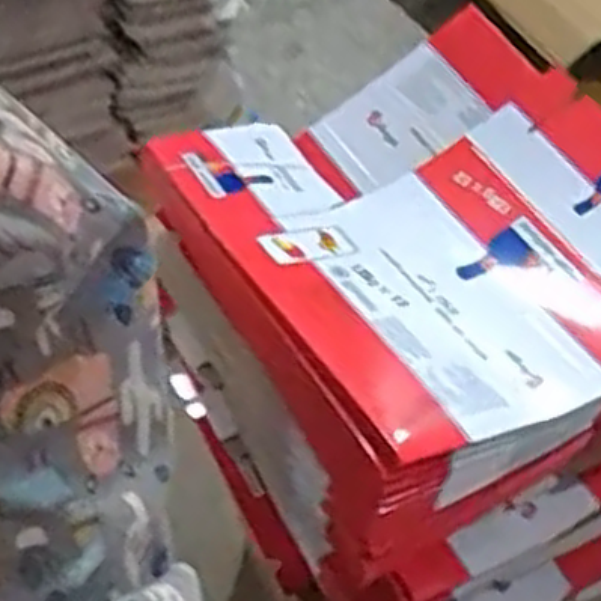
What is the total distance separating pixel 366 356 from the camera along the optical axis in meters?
0.615

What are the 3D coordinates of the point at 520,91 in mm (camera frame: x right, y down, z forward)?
(161, -153, 750)

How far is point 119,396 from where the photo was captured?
0.394m

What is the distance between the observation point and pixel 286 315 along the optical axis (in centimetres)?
62.9

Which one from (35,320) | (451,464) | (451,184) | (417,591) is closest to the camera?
(35,320)

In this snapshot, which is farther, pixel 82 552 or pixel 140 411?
pixel 140 411

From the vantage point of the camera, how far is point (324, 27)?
1.897 metres

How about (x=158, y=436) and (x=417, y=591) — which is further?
(x=417, y=591)

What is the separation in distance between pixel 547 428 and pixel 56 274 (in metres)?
0.346

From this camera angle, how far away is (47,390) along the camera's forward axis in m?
0.375

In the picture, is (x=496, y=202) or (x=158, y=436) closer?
(x=158, y=436)

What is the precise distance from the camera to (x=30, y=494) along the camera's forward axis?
14.51 inches

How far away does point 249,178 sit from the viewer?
75.1 centimetres

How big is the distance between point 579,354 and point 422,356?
3.93 inches

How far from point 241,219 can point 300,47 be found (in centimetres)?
122.6

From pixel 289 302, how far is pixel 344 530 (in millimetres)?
149

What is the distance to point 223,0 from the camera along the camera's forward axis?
145.4cm

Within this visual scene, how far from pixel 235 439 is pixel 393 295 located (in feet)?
0.800

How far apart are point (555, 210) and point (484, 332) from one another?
123 mm

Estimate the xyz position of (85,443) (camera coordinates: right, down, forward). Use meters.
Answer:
(-0.077, 0.052, 0.387)

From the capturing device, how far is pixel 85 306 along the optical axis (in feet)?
1.275

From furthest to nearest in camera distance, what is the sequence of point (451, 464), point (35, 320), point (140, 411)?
point (451, 464)
point (140, 411)
point (35, 320)

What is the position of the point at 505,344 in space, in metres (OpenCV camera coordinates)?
(0.127, 0.027, 0.631)
